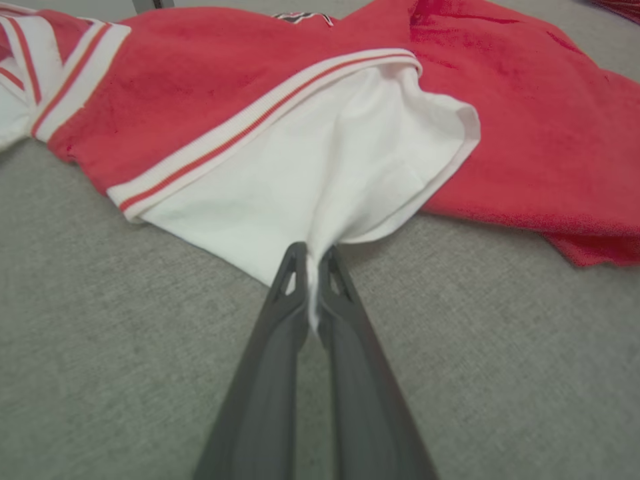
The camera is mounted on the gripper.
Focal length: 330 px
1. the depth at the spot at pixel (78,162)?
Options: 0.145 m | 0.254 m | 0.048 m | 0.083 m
0.145 m
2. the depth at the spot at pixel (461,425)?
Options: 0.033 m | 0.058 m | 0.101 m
0.101 m
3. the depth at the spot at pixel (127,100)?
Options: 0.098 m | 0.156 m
0.156 m
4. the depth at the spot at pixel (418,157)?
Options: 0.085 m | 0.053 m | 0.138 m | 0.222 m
0.138 m
